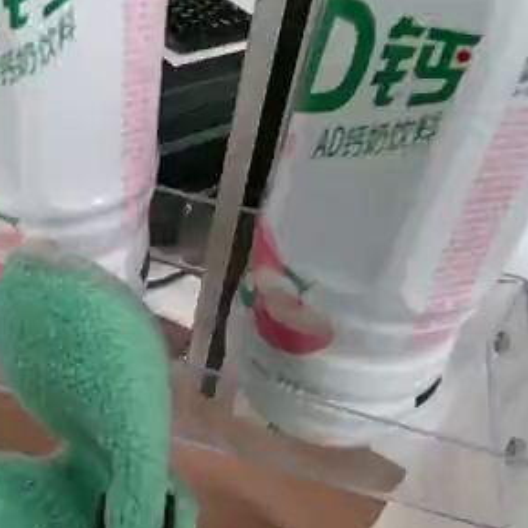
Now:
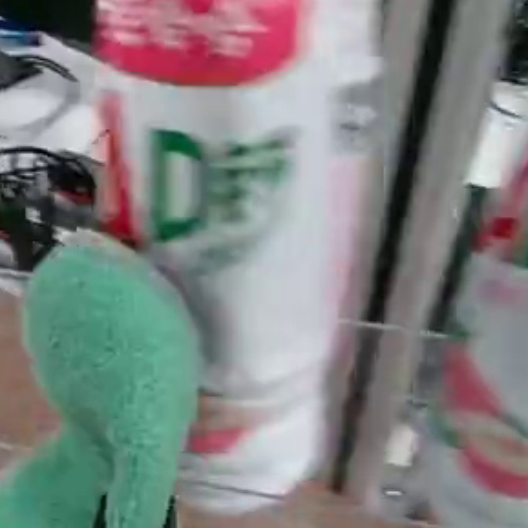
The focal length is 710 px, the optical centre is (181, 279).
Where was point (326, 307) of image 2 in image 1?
[129, 145]
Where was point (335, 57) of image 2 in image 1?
out of view
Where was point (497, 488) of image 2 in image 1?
[279, 344]
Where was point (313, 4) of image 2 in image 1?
out of view
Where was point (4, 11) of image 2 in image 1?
out of view
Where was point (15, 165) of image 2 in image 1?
out of view
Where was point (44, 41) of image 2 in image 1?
out of view
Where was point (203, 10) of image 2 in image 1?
out of view
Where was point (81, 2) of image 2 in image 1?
out of view
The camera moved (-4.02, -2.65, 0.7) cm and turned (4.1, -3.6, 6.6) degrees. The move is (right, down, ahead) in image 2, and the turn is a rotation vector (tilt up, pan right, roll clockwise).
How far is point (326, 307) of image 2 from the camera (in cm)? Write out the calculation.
Same point in image 1: (129, 145)
Lens distortion: small
Corrected for the turn = (129, 145) rotated by (-4.1, 3.6, -6.6) degrees = (162, 201)
Disparity in x = 162 − 326 = -164 px
Pixels from centre = 162 − 181 = -19 px
Depth = (focal length × move right − pixels from centre × move ahead) / disparity = (710 × (-4.02) − (-19) × 0.7) / (-164) = (-2854.2 − (-13.3)) / (-164) = -2840.9 / (-164) = 17.3 cm
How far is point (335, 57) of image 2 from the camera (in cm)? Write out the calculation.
Same point in image 1: out of view, so can't triangulate
Estimated depth ≈ 13.6 cm
